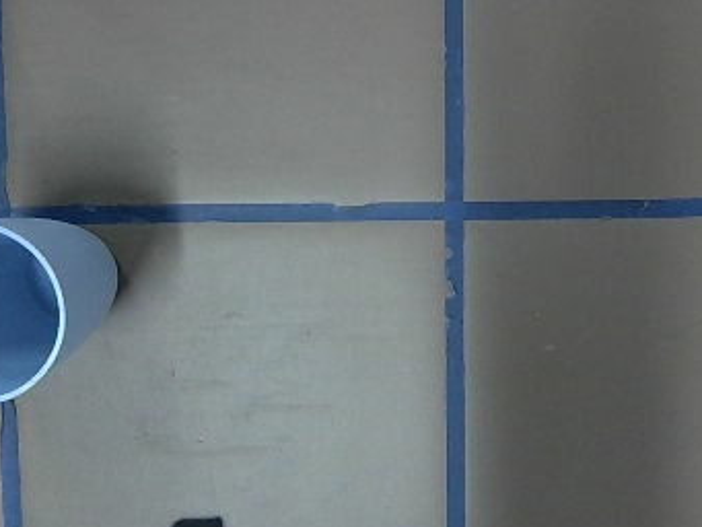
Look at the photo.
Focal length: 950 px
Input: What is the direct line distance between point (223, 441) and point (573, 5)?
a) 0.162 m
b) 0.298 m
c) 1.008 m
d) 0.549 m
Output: b
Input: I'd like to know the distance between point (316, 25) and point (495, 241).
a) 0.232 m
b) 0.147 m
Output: b
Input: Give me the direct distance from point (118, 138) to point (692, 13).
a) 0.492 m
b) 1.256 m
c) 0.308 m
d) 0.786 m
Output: c
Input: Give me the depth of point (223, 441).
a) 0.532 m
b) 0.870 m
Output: a
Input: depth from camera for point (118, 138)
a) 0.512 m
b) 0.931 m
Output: a
